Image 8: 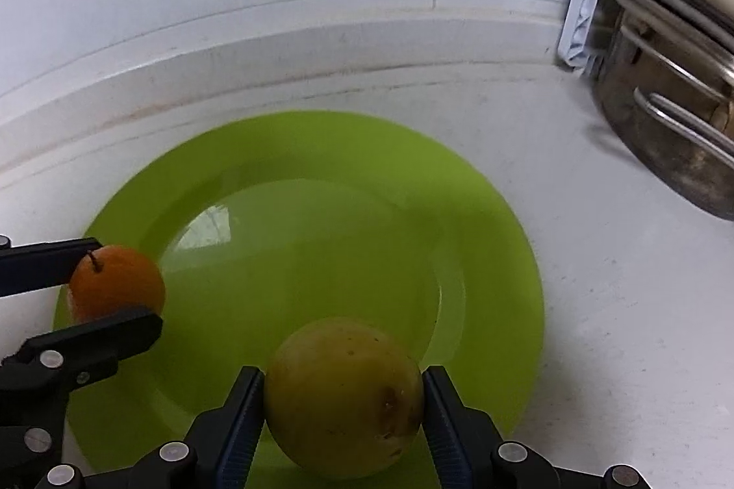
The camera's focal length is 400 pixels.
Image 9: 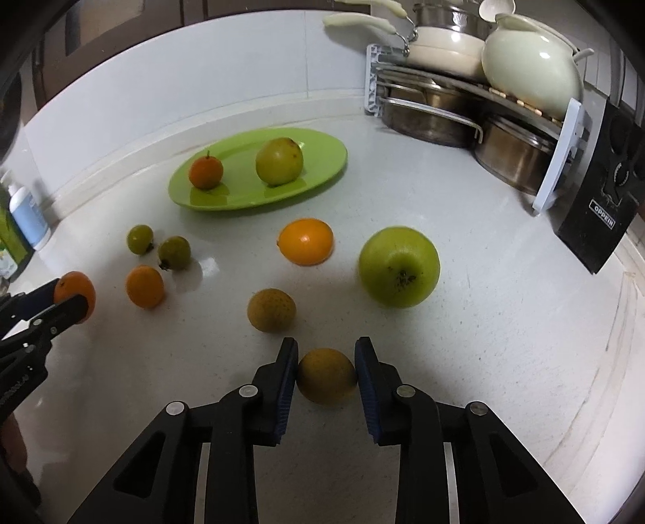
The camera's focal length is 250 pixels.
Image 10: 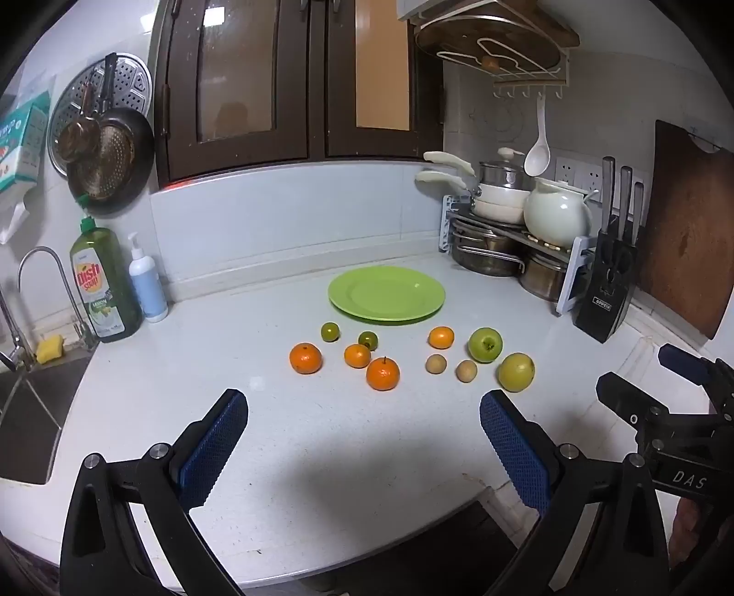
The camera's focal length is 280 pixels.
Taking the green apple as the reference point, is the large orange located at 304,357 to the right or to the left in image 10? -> Left.
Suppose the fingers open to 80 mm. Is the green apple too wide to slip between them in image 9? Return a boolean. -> False
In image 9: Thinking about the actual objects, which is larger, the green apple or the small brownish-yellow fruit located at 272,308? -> The green apple.
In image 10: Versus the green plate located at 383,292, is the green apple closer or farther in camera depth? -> Closer.
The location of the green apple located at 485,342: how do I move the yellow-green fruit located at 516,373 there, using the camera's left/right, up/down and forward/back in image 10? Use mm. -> Left by 22 mm, up by 34 mm, forward by 53 mm.
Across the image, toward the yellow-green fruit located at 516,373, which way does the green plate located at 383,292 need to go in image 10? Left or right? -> Right.
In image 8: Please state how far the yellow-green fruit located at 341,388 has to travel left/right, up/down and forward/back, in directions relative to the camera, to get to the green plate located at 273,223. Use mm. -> Left by 35 mm, up by 52 mm, forward by 100 mm.
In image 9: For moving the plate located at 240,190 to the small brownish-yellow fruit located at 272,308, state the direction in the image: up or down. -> Down.
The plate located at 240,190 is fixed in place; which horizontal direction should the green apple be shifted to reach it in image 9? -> Left.
